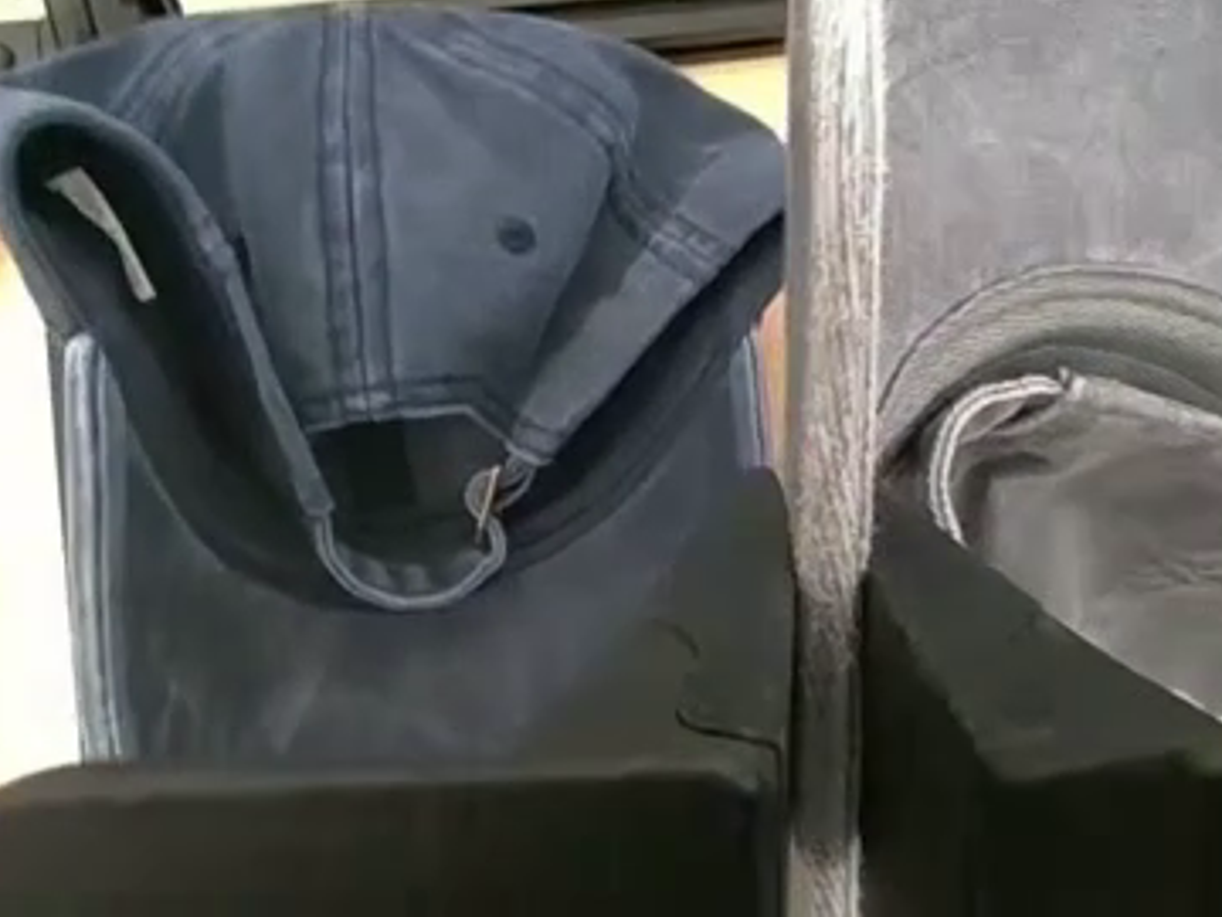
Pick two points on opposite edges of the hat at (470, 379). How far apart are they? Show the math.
True size ≈ 14.9 cm
Endpoints: (58, 393), (753, 370)
Size in pixels = √((753 - 58)² + (393 - 370)²) = 695 px
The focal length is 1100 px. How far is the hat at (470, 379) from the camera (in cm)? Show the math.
Depth = focal length · true size / size in pixels = 1100 · 14.9 / 695 = 23.6 cm
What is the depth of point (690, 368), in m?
0.264
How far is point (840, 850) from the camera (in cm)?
8.3
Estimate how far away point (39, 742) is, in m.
0.257
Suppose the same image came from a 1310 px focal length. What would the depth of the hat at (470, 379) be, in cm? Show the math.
Depth = focal length · true size / size in pixels = 1310 · 14.9 / 695 = 28.1 cm
